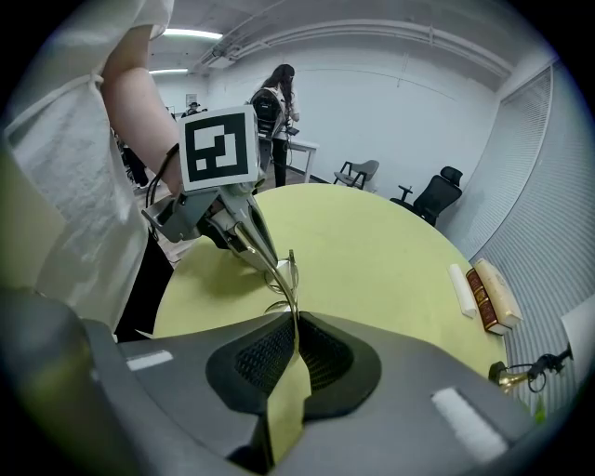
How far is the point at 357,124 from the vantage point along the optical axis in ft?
5.878

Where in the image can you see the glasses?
[284, 278]

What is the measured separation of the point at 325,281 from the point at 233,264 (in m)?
0.150

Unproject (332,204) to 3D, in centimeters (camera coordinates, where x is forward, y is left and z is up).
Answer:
(43.6, -11.1, 11.7)

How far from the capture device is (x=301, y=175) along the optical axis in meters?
2.938

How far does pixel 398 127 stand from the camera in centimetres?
144.1

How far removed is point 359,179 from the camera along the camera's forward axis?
71.27 inches

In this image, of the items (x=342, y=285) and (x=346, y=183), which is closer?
(x=342, y=285)

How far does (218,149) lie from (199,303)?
0.594 feet

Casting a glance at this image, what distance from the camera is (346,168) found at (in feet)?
6.989

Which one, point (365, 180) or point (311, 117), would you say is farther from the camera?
point (311, 117)

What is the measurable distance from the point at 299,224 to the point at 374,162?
202.0cm

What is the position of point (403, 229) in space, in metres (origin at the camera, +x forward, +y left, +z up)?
(0.426, -0.375, 0.039)

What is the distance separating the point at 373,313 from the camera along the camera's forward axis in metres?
0.189

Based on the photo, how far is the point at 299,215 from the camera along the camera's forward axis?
35.0cm

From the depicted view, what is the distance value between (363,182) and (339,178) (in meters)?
0.327

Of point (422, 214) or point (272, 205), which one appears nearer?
point (272, 205)

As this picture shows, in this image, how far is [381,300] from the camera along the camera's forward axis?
20.9 centimetres
